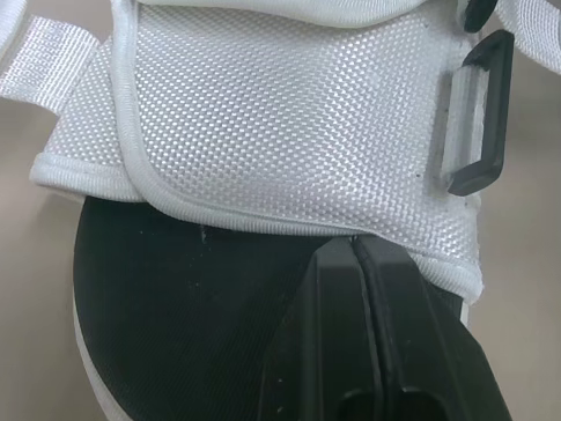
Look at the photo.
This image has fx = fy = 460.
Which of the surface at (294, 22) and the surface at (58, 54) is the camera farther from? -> The surface at (58, 54).
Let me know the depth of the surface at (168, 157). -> About 10.2 centimetres.
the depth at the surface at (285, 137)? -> About 9.9 centimetres.
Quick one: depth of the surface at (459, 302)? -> About 9.5 centimetres.
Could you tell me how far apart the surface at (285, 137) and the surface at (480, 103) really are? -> About 4.3 centimetres.
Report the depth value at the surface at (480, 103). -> About 9.5 centimetres.
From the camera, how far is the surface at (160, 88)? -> About 11.0 centimetres.
